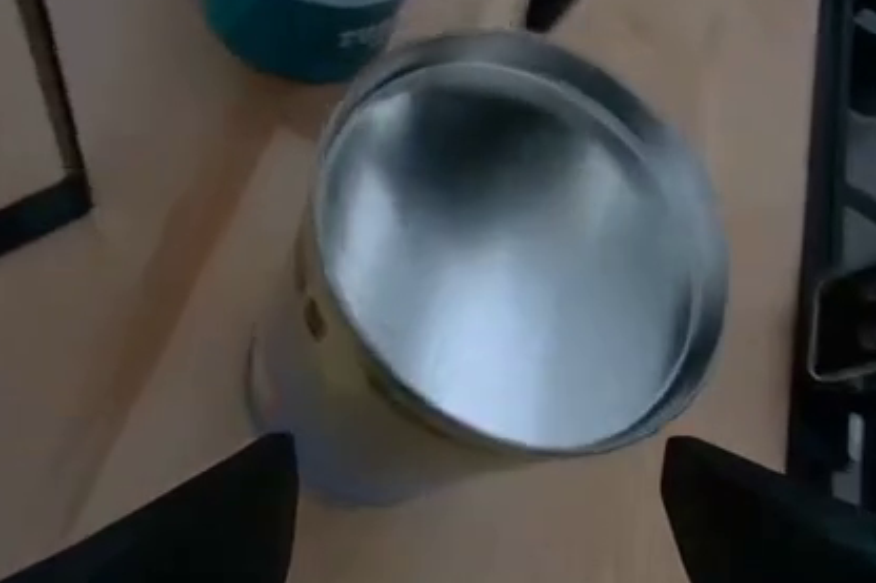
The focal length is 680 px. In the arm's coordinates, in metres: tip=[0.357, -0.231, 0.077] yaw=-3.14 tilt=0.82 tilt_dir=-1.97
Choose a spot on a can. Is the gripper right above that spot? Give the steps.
Can: at (487, 262)
Where the gripper would land: (493, 470)
Gap right in the picture ≈ -0.006 m
Gap up in the picture ≈ 0.030 m
Picture right, in the arm's axes = (cos(yaw), sin(yaw)) = (cos(-3.14), sin(-3.14)) = (-1.000, -0.002)
Picture up, in the arm's axes = (-sin(yaw), cos(yaw)) = (0.002, -1.000)
Move = gap right · picture right + gap up · picture up = -0.006 · (-1.000, -0.002) + 0.030 · (0.002, -1.000) = (0.006, -0.030) m
Target = tip + move = (0.357, -0.231) + (0.006, -0.030) = (0.363, -0.261) m
Distance to move = √(0.006² + (-0.030)²) = 0.031 m
Lined up (within 0.02 m)? 0.031 ≥ 0.02, so no
